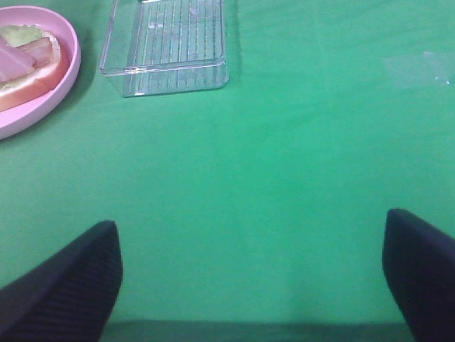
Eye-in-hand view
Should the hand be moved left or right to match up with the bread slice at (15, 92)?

left

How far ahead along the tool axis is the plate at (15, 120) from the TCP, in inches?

~11.1 inches

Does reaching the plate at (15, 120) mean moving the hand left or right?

left

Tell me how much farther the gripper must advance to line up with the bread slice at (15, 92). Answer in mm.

~326 millimeters

